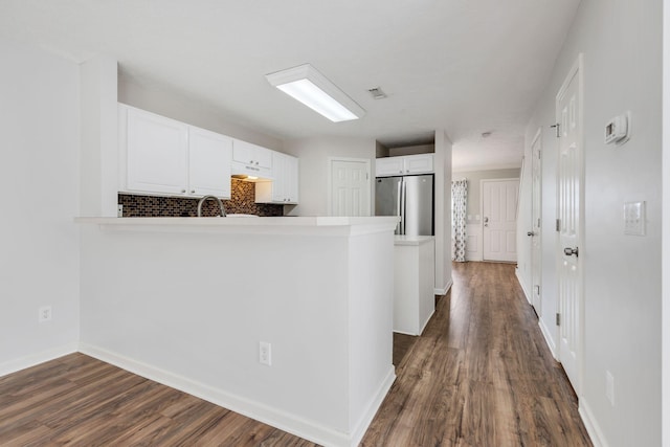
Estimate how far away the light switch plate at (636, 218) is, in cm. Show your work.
Edge pixels: (634, 201), (635, 235)
Real span ≈ 11.9 cm
Span in pixels = √((635 − 634)² + (235 − 201)²) = 34 px
Focal length ≈ 320 px
Depth = focal length × real span / span in pixels = 320 × 11.9 / 34 = 112.0 cm
